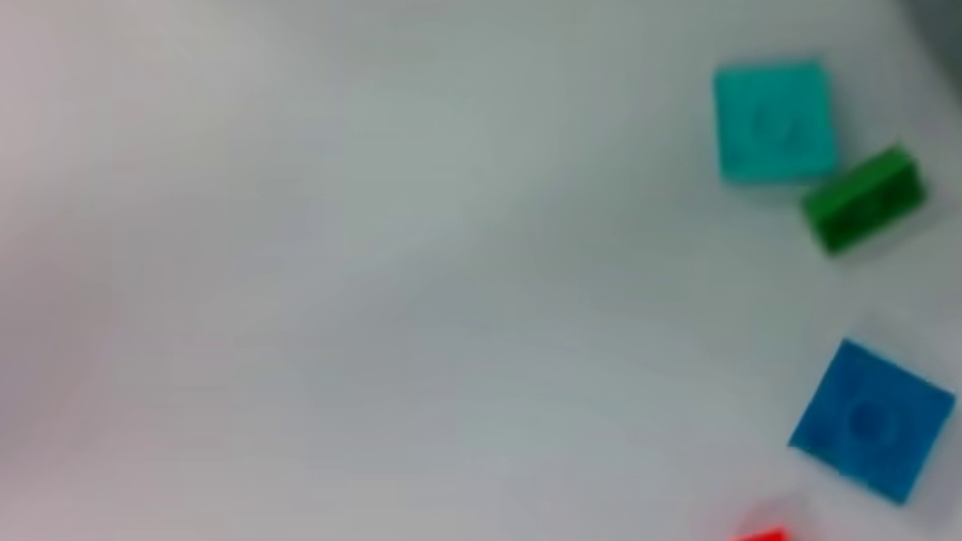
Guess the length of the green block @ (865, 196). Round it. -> 3 cm.
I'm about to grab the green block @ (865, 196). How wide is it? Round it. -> 2 cm.
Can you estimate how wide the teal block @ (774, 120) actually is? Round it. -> 3 cm.
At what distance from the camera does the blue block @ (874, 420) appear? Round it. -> 28 cm.
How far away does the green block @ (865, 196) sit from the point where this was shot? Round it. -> 30 cm.
